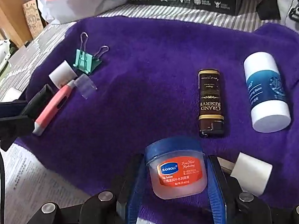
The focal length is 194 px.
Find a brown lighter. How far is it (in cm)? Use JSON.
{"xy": [211, 102], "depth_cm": 18.4}
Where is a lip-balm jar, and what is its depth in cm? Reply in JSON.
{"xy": [177, 170], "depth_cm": 10.4}
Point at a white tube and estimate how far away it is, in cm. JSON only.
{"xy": [264, 92], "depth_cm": 15.5}
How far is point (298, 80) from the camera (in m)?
0.170
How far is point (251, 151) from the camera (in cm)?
16.3
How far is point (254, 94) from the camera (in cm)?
16.4
